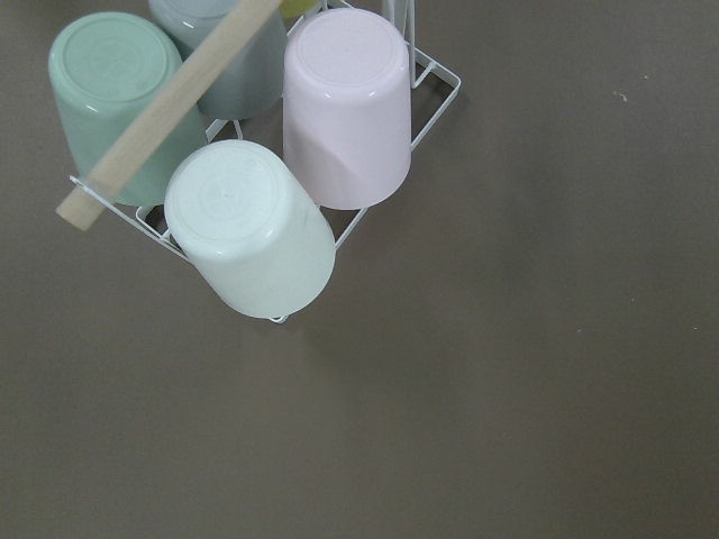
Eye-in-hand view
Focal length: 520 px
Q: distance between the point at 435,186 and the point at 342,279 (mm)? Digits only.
98
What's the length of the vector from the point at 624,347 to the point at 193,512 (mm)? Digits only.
316
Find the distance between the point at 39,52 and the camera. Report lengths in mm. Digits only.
402
